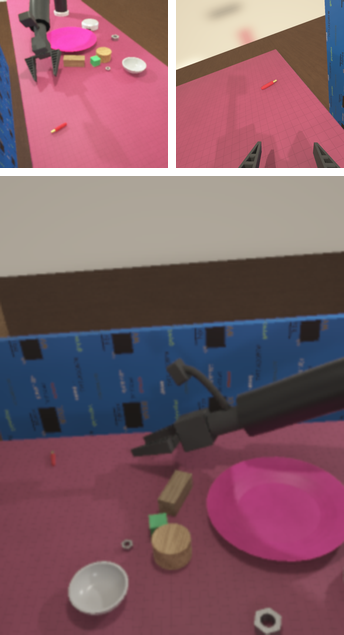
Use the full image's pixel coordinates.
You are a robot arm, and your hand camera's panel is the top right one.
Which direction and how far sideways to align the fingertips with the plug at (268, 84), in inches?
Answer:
1.5 in to the left.
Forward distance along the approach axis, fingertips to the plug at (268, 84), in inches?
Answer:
That'd be 6.4 in.
